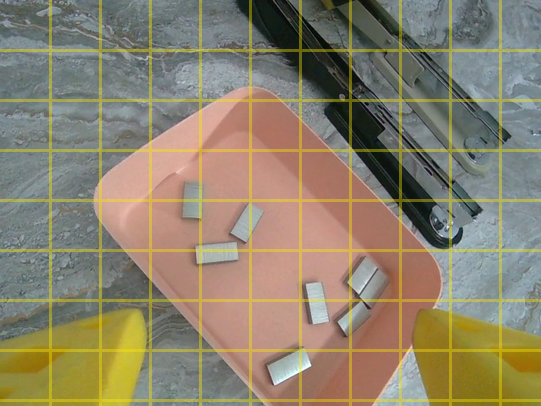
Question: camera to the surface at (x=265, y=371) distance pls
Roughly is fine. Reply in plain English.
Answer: In camera coordinates, the surface at (x=265, y=371) has a depth of 20 cm.

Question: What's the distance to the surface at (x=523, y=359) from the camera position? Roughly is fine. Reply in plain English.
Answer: The distance between the camera and the surface at (x=523, y=359) comes out to 7 cm.

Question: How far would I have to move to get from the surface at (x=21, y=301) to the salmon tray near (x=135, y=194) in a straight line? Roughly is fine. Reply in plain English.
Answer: Measured in 3D, the distance from the surface at (x=21, y=301) to the salmon tray near (x=135, y=194) is 8 cm.

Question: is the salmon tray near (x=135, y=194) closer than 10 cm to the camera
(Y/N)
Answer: N.

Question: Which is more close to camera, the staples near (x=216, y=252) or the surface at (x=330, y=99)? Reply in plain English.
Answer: In the comparison between the staples near (x=216, y=252) and the surface at (x=330, y=99), the closer to the camera is the staples near (x=216, y=252).

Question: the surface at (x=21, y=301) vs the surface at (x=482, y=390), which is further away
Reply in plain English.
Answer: Seen from the camera, of the surface at (x=21, y=301) and the surface at (x=482, y=390) the further one is the surface at (x=21, y=301).

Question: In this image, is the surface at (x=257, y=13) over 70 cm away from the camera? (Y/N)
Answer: N.

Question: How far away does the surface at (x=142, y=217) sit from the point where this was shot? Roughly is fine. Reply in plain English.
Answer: In this image, the depth of the surface at (x=142, y=217) is roughly 21 cm.

